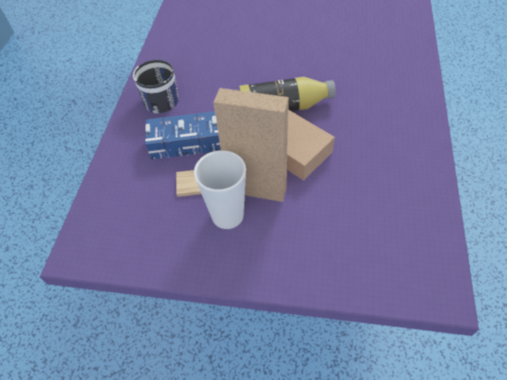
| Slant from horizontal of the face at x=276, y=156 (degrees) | 90° |
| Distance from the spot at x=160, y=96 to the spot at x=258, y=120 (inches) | 11.4 inches |
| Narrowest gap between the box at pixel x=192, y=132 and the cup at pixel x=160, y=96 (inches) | 2.0 inches |
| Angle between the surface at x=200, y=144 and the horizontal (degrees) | 90° |
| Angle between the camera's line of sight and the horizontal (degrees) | 55° |
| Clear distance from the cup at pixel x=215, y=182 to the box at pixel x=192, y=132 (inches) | 3.9 inches |
